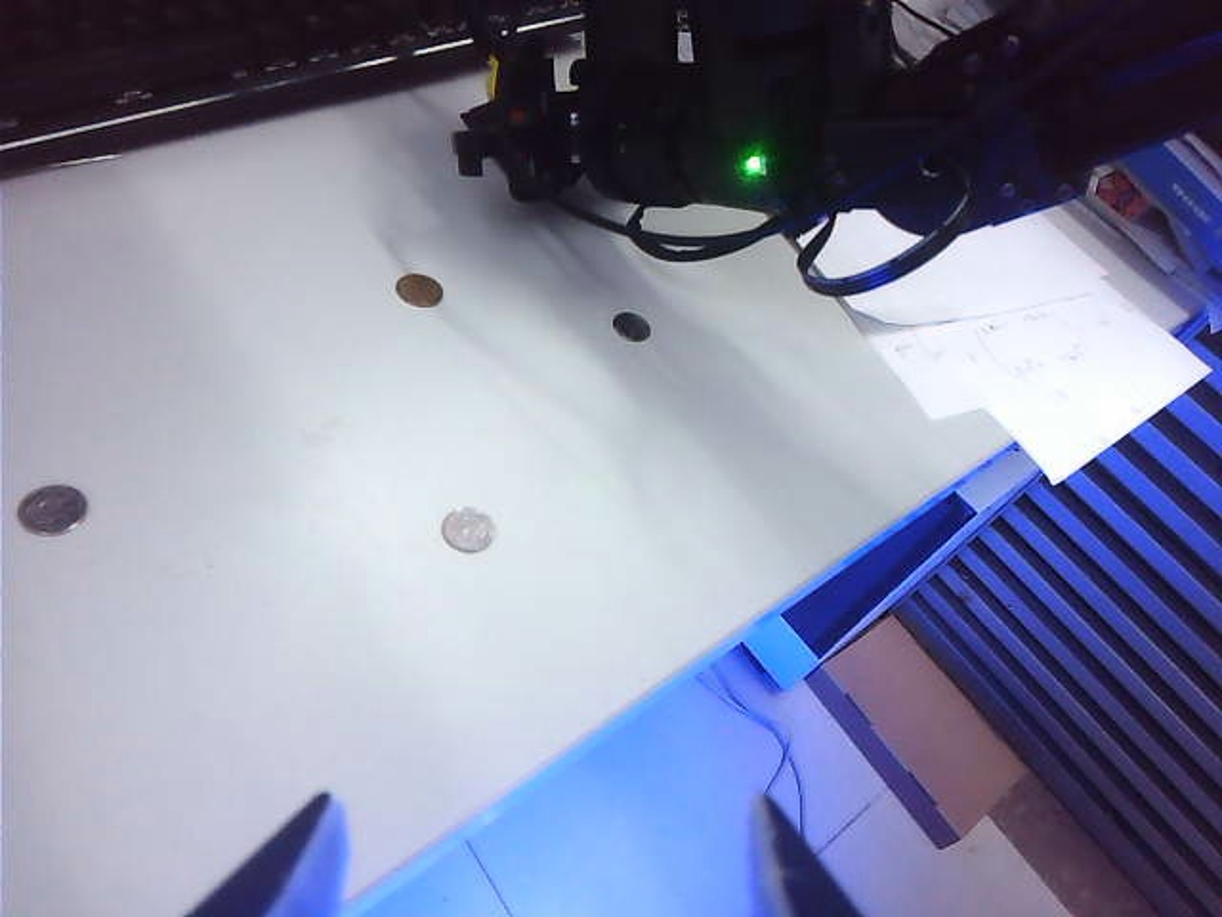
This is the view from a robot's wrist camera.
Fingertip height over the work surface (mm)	174
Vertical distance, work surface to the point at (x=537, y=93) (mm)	71
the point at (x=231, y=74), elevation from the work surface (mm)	24
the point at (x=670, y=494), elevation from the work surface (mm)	0
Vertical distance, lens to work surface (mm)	270
